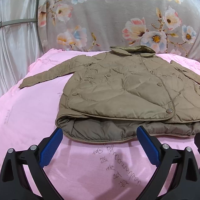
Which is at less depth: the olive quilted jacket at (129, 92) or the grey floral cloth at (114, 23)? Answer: The olive quilted jacket, it seems.
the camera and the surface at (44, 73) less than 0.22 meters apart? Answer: No
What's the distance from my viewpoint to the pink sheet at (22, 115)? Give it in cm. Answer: Looks like 21.6 centimeters.
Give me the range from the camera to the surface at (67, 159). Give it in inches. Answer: That's 5.0 inches.
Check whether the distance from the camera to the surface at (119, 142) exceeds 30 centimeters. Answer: No
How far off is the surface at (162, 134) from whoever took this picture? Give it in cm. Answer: It's roughly 12.9 centimeters from the lens.
